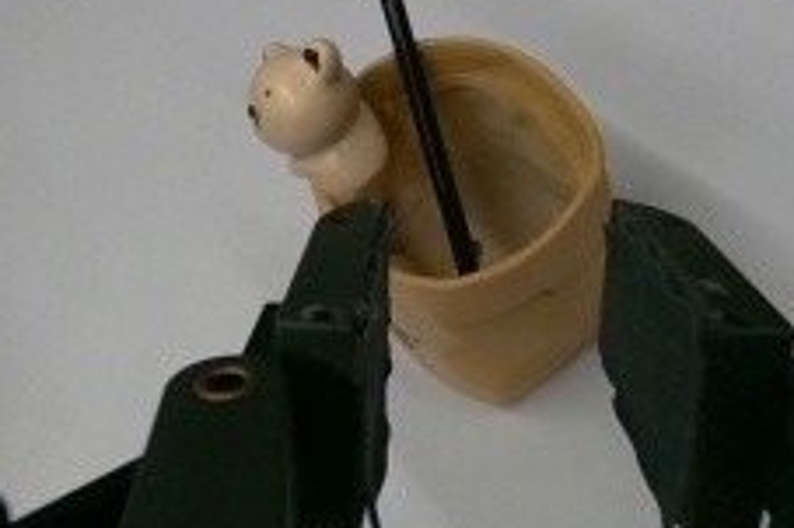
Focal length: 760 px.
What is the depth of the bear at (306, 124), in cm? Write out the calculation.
Actual size ≈ 2.3 cm
Edges: (273, 145), (360, 93)
Apparent size = √((360 − 273)² + (145 − 93)²) = 101 px
Depth = focal length × actual size ÷ apparent size = 760 × 2.3 ÷ 101 = 17.3 cm
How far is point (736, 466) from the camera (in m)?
0.075
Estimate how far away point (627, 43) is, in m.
0.288
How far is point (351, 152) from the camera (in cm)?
18.2
